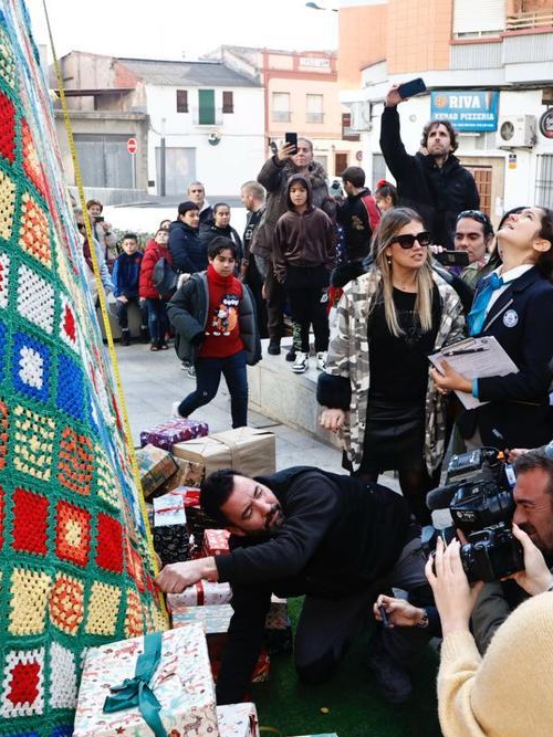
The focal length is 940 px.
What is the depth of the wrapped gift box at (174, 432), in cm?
520.1
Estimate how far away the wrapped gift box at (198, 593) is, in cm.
390.6
